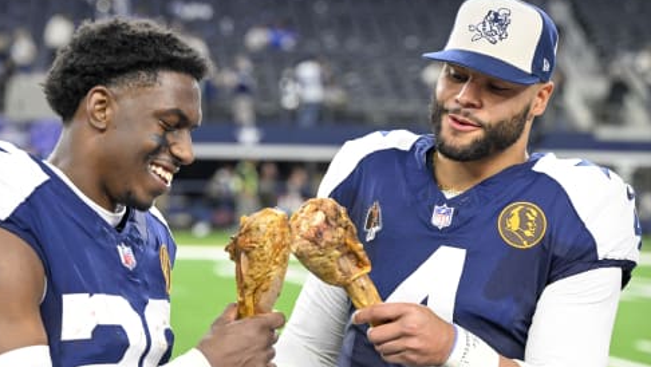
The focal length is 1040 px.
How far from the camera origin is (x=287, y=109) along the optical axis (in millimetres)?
18678

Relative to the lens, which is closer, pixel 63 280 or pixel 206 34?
pixel 63 280

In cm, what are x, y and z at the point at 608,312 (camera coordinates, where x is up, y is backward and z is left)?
(-35, -285, -77)

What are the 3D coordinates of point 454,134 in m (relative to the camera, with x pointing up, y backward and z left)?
(0.14, -2.99, -0.37)

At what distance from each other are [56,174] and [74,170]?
0.06 m

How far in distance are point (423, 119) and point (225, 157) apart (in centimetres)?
356

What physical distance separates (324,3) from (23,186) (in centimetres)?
2197

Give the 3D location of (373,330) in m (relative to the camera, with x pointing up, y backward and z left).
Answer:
(-0.35, -2.49, -0.11)

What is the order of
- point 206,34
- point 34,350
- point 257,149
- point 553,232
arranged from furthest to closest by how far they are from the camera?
point 206,34 > point 257,149 > point 553,232 > point 34,350

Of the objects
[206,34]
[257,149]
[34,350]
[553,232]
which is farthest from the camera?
[206,34]

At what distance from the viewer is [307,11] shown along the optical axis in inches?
930

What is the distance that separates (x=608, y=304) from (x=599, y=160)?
16.5m

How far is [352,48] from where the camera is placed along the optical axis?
2198 cm

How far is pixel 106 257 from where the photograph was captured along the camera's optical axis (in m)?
2.67

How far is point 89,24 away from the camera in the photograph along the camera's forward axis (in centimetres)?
289

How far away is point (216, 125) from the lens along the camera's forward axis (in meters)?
17.9

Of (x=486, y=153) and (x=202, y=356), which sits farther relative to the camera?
(x=486, y=153)

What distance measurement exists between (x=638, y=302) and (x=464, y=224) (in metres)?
8.96

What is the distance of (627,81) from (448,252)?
1915 centimetres

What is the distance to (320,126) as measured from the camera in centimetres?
1832

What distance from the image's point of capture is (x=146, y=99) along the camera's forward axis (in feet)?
8.71

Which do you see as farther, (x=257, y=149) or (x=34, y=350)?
(x=257, y=149)

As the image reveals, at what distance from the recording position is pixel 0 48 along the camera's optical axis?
740 inches
